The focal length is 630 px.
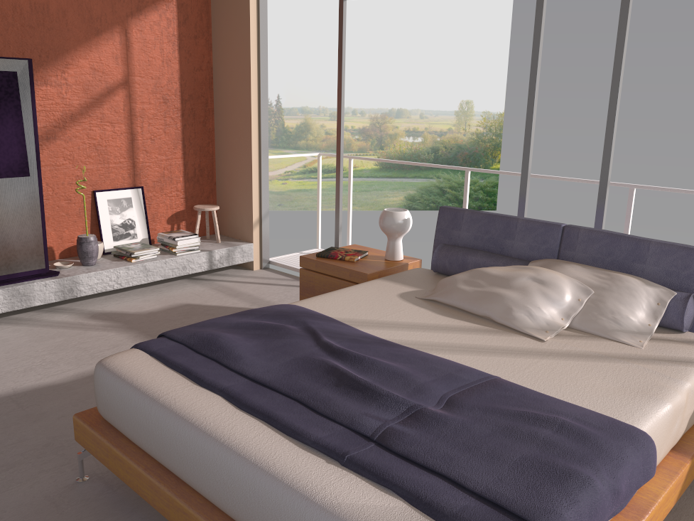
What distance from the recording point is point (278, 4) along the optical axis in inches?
837

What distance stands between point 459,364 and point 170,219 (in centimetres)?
411

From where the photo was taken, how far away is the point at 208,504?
2.07 m

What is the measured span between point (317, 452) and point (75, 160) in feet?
13.7

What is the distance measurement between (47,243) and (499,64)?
20.4 metres

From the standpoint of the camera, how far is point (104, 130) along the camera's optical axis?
5338 mm

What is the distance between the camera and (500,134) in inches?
918

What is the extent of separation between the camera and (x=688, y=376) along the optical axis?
8.30 feet

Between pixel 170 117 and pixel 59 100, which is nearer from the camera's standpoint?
pixel 59 100

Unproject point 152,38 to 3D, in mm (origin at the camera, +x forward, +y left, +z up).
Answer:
(5495, 1705, 1947)

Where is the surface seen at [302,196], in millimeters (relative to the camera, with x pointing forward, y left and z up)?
(22965, 1634, 2333)

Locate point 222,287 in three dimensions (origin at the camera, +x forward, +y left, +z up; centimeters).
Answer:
(551, 109, -24)

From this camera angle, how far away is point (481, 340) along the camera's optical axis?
2.84m

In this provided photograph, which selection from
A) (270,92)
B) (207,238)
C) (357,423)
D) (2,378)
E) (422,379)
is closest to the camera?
(357,423)

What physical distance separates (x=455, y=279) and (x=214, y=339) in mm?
1367

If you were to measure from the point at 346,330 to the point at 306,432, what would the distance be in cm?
93

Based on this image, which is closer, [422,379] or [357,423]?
[357,423]

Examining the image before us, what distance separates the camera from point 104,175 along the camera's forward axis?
541cm

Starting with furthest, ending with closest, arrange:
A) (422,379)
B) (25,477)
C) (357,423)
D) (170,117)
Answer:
(170,117) → (25,477) → (422,379) → (357,423)

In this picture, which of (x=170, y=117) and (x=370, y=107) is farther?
(x=370, y=107)

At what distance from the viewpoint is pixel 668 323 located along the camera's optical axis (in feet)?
9.89

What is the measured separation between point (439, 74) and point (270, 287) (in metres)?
18.7

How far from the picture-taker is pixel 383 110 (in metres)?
22.6
